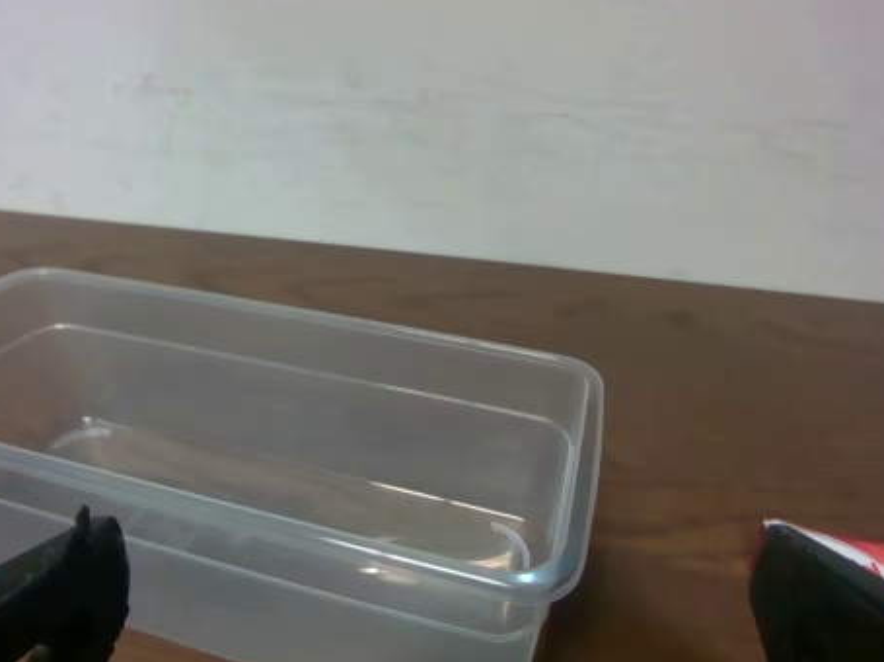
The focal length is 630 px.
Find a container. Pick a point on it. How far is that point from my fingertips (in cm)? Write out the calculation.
Where the fingertips would meet: at (437, 574), depth ~ 9.5 cm
Container: at (337, 464), depth ~ 34.9 cm
Ahead = object depth - fingertip depth = 34.9 - 9.5 = 25.4 cm
Right of the fingertips ~ -5.5 cm
Down from the fingertips ~ 3.3 cm
Straight-line distance = sqrt(ahead**2 + right**2 + down**2) = sqrt(25.4**2 + (-5.5)**2 + 3.3**2) = 26.2 cm
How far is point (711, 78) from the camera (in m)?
0.501
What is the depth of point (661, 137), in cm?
53.0
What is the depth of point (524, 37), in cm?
51.3
